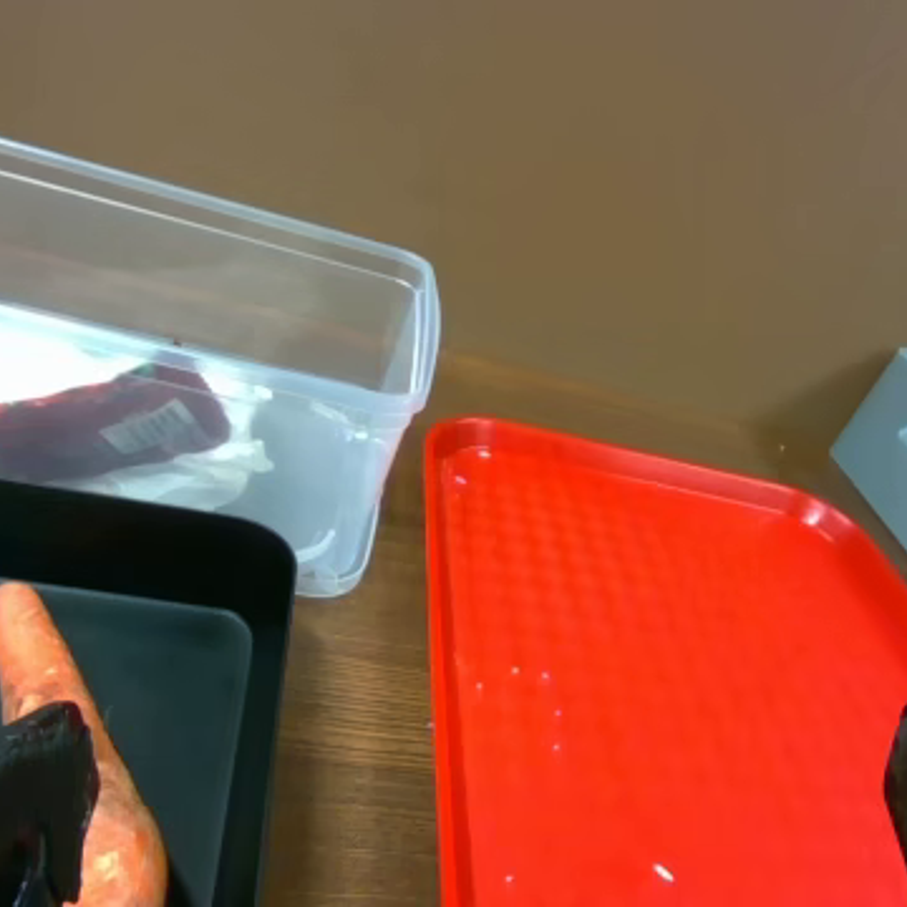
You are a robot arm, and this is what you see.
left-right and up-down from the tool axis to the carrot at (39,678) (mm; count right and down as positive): [-140, 100]
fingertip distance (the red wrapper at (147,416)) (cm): 24.5
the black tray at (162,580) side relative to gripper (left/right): left
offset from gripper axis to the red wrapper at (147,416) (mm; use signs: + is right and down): [-128, 47]
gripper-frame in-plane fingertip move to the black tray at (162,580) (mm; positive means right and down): [-131, 113]
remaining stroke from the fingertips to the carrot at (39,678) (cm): 12.3
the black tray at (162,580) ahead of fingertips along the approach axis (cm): 19.5
